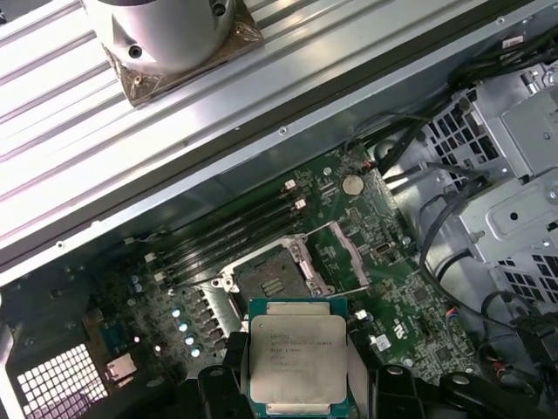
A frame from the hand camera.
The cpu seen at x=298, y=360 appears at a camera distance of 15.2 cm.
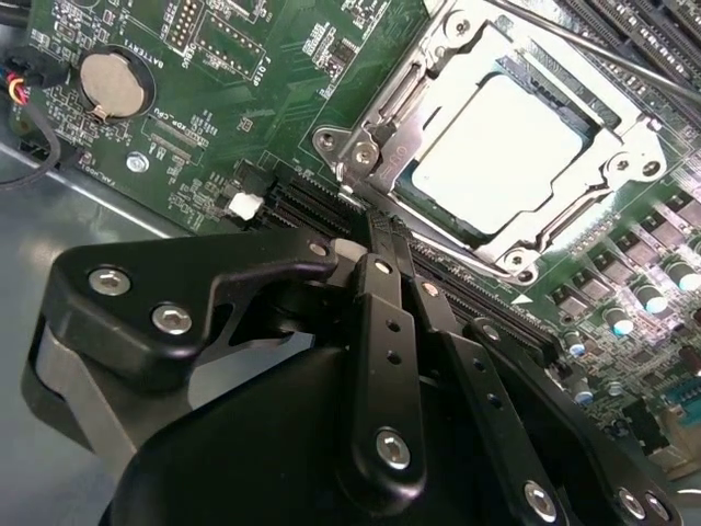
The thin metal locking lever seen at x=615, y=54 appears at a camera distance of 12.5 cm.
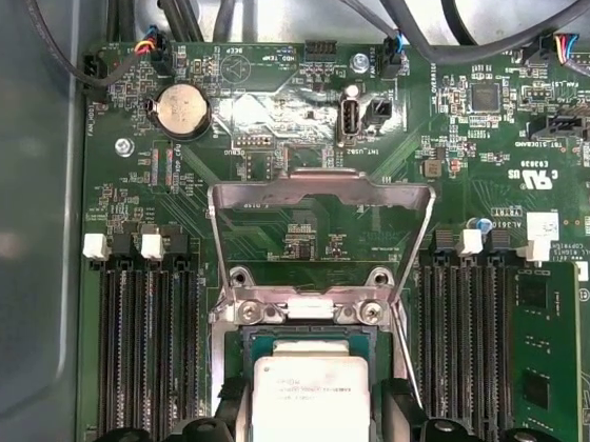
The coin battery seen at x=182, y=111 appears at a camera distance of 16.3 cm.
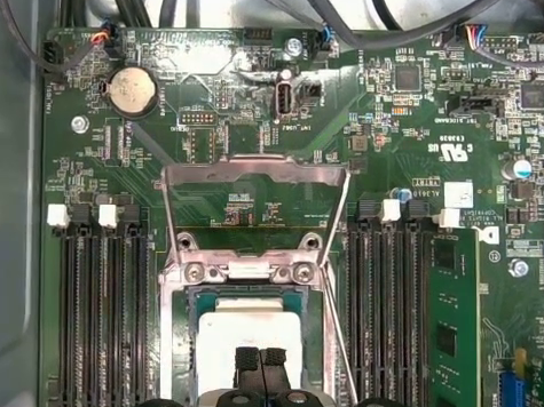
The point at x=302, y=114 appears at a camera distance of 20.3 cm.
